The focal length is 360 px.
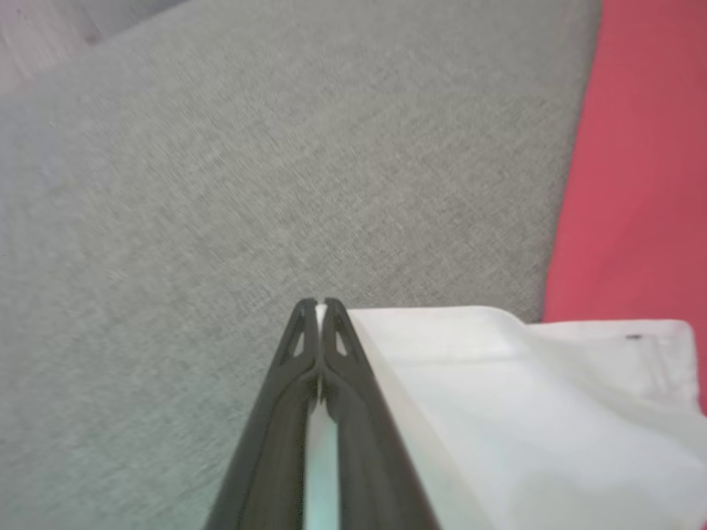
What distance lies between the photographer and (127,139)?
14.9 cm

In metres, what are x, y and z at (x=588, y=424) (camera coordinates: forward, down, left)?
(0.102, 0.044, -0.065)

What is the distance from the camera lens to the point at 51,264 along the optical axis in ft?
0.41

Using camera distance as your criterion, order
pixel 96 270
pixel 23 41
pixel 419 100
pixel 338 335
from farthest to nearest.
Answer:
pixel 23 41
pixel 419 100
pixel 96 270
pixel 338 335

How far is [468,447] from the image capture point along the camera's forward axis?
0.10m

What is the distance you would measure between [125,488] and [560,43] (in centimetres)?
25.5

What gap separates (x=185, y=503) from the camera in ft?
0.33

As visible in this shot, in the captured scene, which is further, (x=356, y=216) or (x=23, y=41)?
(x=23, y=41)

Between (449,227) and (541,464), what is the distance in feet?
0.27

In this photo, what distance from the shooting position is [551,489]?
0.10 meters

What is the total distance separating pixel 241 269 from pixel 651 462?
0.14 meters

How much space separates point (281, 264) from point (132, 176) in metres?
0.07

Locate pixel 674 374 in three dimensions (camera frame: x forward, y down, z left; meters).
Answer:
(0.109, 0.032, -0.094)

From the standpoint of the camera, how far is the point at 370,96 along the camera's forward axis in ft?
0.53

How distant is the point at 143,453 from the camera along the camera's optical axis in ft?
0.34

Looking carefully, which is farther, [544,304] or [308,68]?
[308,68]

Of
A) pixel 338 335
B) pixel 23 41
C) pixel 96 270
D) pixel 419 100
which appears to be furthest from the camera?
pixel 23 41

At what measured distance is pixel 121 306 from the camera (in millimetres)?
121

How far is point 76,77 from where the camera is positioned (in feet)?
0.55

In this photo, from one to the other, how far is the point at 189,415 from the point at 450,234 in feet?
0.36

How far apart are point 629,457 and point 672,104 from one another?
0.14m

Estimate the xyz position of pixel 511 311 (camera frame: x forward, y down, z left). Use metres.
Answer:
(0.131, 0.016, -0.055)

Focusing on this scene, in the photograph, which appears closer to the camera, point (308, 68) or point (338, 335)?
point (338, 335)
